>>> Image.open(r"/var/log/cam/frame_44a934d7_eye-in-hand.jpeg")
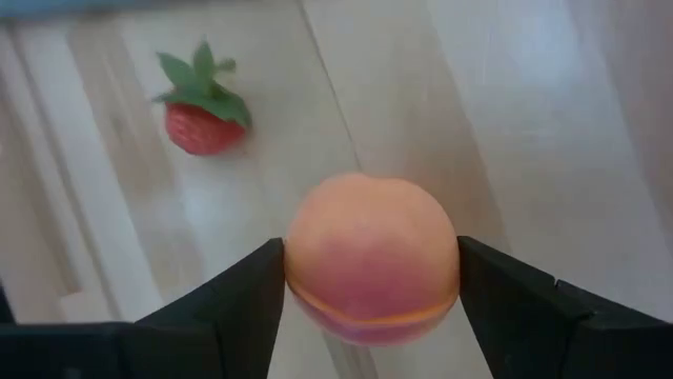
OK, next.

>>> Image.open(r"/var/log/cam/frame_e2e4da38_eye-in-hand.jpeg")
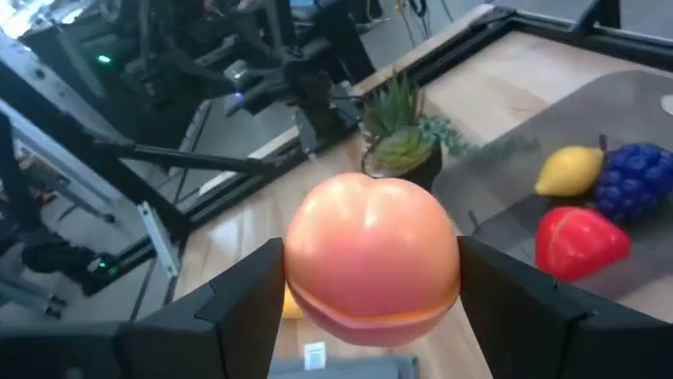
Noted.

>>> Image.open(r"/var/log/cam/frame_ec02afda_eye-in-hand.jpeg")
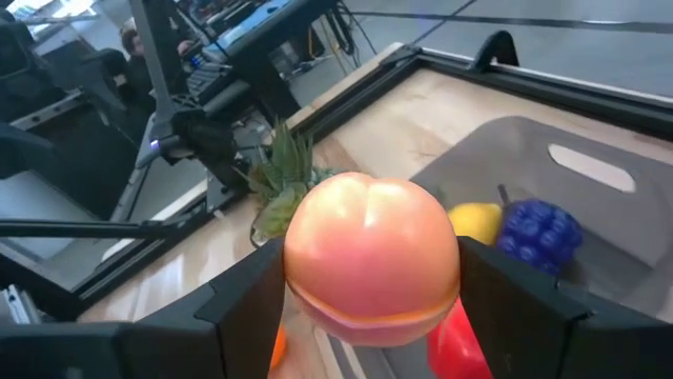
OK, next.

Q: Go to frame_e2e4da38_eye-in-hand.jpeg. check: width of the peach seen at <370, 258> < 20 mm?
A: no
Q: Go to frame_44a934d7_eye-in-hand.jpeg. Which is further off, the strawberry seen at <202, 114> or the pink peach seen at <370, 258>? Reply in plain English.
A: Farther: the strawberry
